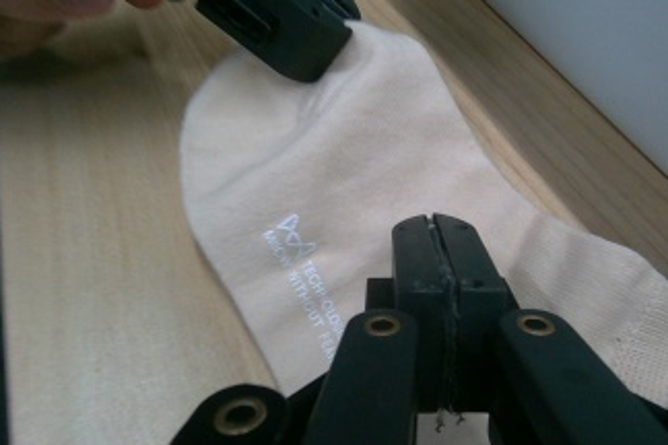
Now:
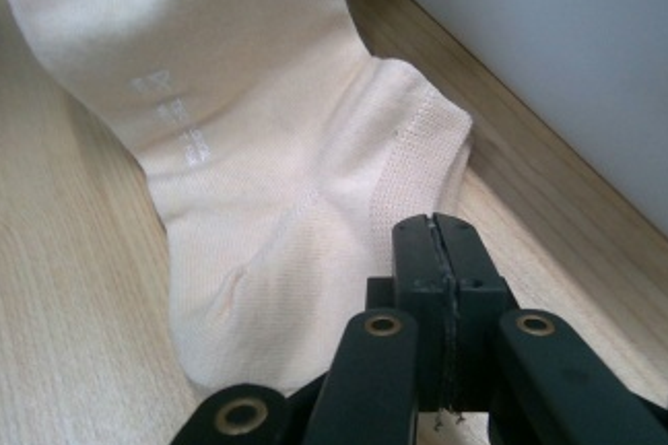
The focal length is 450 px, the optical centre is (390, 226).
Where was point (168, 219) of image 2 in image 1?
hidden
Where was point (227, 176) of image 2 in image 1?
hidden
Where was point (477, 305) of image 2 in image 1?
on the gripper
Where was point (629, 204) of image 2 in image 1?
out of view
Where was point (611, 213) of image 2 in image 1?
out of view
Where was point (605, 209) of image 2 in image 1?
out of view
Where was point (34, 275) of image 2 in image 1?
out of view
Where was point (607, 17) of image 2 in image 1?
out of view
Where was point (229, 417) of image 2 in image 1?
on the gripper
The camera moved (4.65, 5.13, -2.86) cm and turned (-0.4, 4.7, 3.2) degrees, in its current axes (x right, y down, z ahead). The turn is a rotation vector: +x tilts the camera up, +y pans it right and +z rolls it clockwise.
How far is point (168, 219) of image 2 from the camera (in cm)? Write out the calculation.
Match in image 1: hidden, so can't triangulate
Estimated depth ≈ 12.6 cm
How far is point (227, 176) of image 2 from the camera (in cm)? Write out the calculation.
Match in image 1: hidden, so can't triangulate
Estimated depth ≈ 12.6 cm
